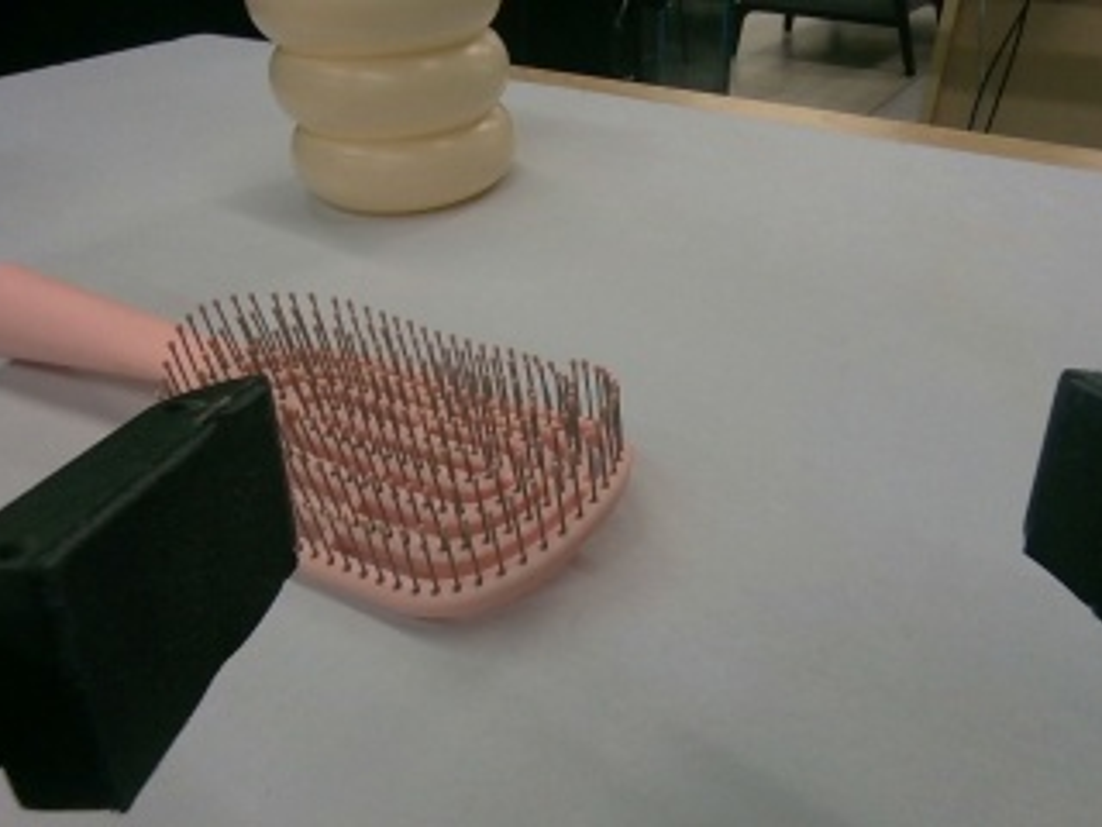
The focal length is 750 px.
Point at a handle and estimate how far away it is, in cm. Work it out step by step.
Pixel: (25, 318)
Endpoints: (50, 364), (68, 287)
Size in pixels = √((68 − 50)² + (364 − 287)²) = 79 px
Physical size ≈ 2.5 cm
Depth = focal length × physical size / size in pixels = 750 × 2.5 / 79 = 23.7 cm
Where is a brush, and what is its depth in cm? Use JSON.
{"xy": [452, 435], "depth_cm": 18.6}
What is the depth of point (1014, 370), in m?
0.228
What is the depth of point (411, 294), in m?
0.277
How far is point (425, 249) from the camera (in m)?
0.308
